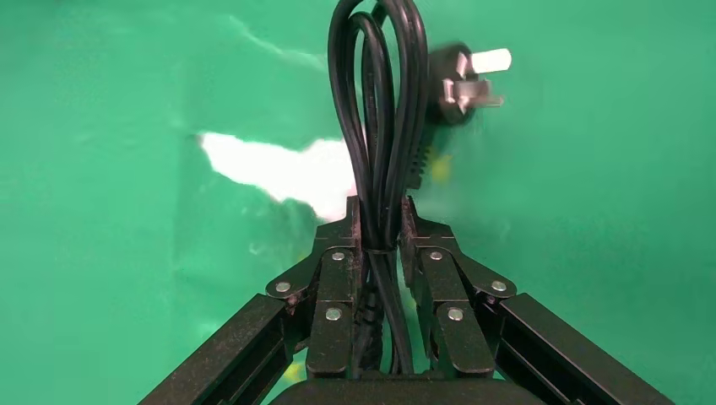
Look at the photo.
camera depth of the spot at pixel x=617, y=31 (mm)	217
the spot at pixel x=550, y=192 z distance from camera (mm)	223
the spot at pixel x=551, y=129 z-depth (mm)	221
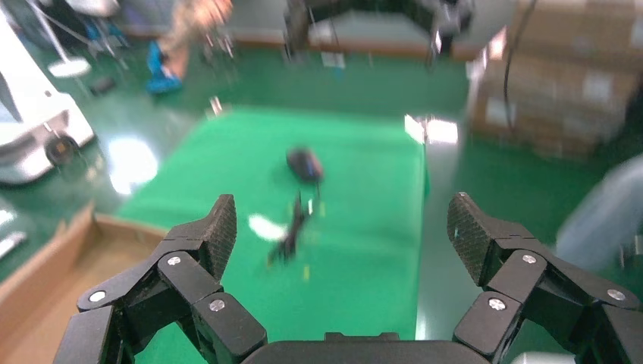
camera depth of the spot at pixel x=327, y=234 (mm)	569
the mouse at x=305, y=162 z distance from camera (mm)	673
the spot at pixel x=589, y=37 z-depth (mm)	1425
